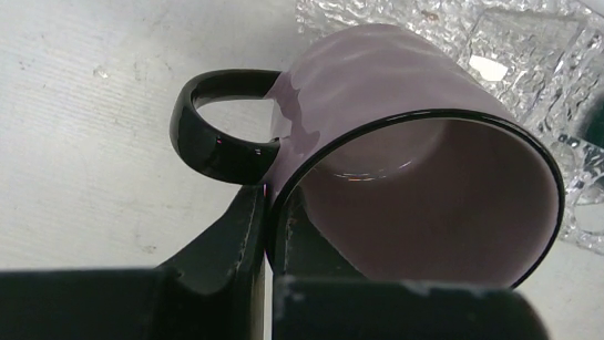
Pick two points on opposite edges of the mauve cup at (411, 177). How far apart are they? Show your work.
Actual size ≈ 12.0 cm
Endpoints: (262, 70), (535, 266)
Apparent size = √((535 − 262)² + (266 − 70)²) = 336 px
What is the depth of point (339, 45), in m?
0.168
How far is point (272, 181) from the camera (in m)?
0.125
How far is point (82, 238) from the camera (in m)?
0.280
